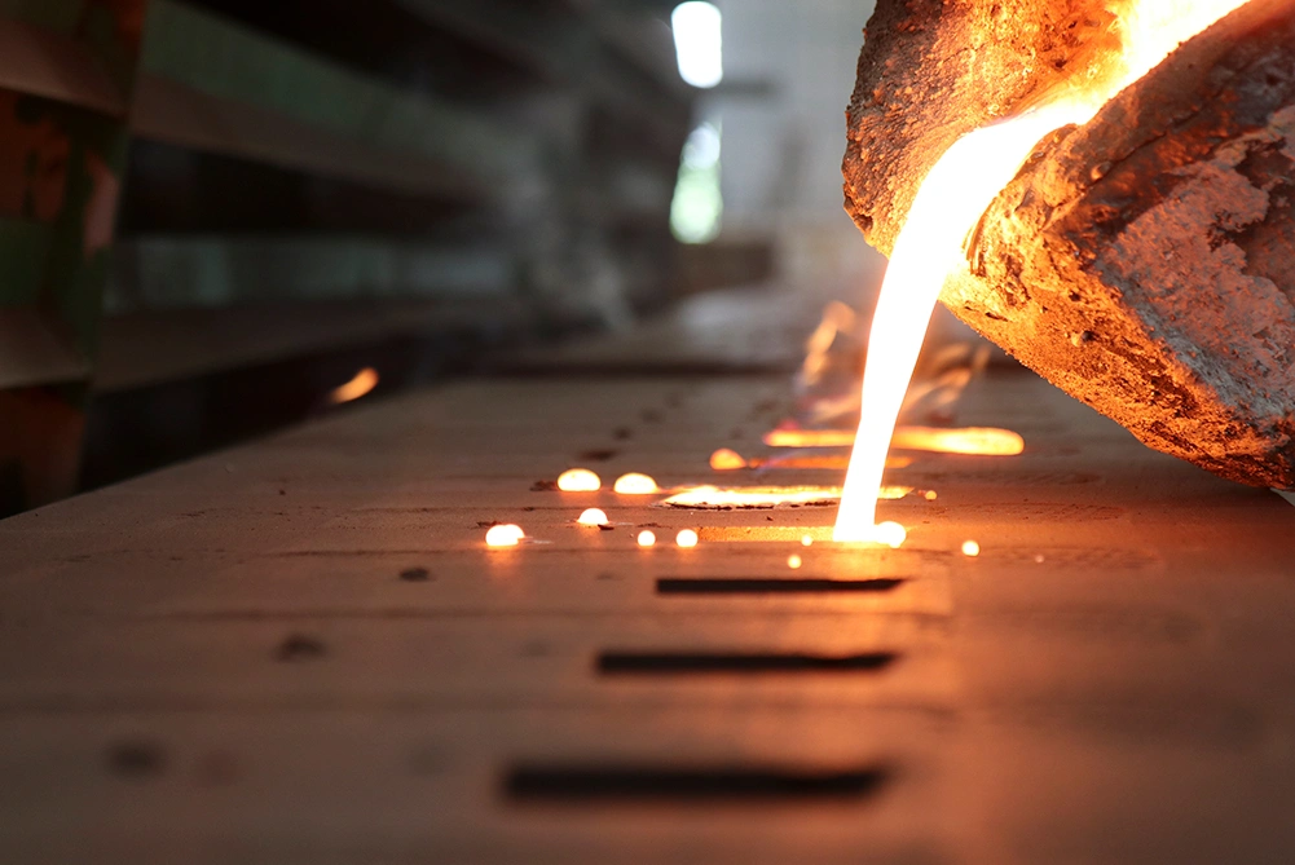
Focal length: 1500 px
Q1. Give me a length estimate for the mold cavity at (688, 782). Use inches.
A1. 5.5 in

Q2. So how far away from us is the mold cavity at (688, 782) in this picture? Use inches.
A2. 21.5 in

